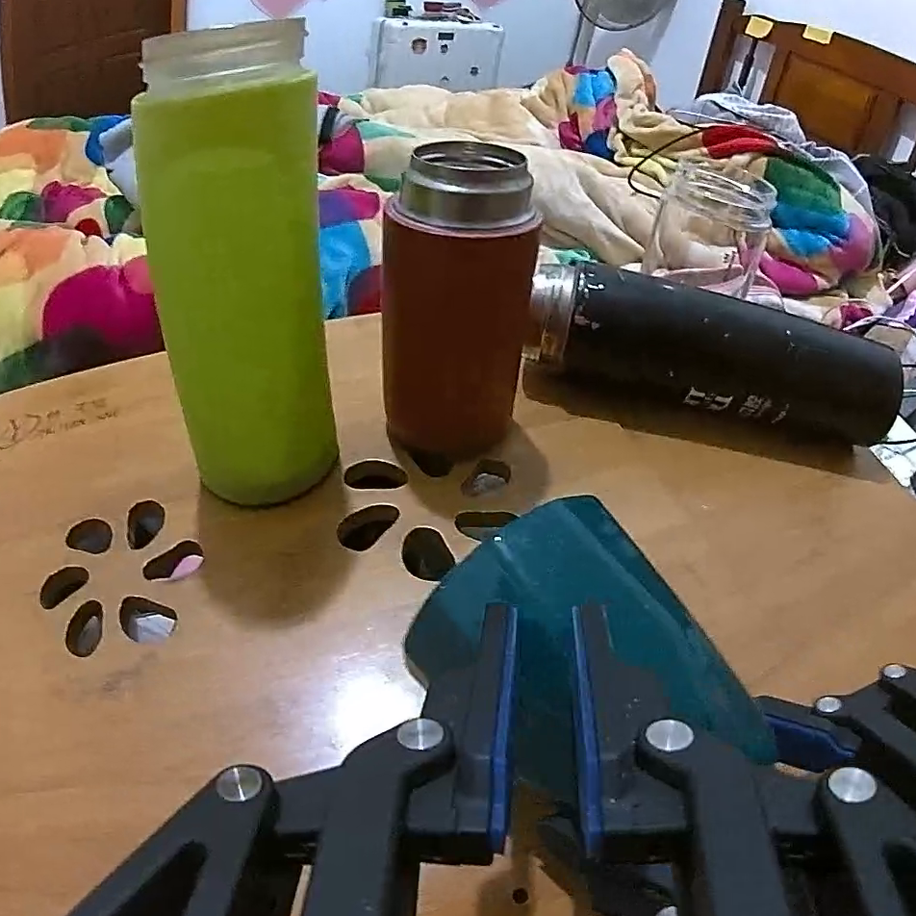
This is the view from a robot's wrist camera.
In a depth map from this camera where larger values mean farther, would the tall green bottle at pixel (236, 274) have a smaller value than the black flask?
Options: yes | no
yes

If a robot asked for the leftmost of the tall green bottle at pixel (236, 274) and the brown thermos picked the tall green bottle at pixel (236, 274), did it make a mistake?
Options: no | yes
no

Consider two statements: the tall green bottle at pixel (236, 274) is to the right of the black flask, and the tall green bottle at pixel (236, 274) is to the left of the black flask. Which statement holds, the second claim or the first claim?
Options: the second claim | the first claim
the second claim

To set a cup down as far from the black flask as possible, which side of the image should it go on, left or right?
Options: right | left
left

